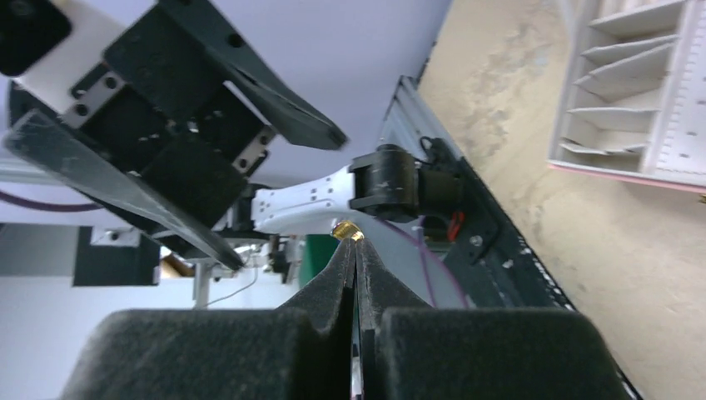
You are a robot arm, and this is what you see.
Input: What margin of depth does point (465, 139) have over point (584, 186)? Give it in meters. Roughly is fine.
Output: 0.17 m
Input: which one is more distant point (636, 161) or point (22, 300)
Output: point (22, 300)
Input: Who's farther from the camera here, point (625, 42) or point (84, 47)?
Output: point (625, 42)
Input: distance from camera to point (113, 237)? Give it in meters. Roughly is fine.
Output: 1.07 m
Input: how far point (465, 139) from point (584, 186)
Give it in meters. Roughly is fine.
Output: 0.20 m
